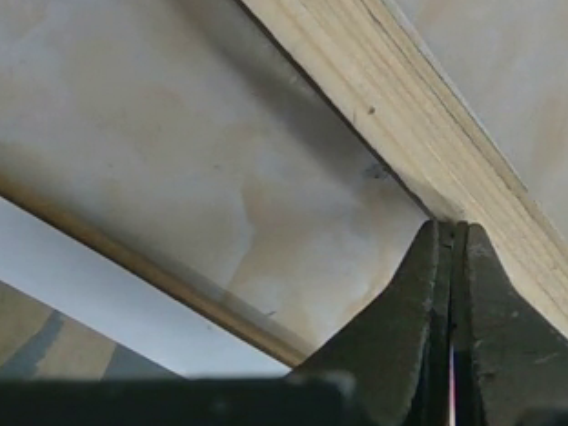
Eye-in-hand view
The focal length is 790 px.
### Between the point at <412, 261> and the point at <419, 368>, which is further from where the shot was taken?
Farther: the point at <412, 261>

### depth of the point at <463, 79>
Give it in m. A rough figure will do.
That's 0.16 m.

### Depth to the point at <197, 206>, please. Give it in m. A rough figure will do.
I'd estimate 0.15 m.

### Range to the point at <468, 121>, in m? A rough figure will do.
The depth is 0.16 m.

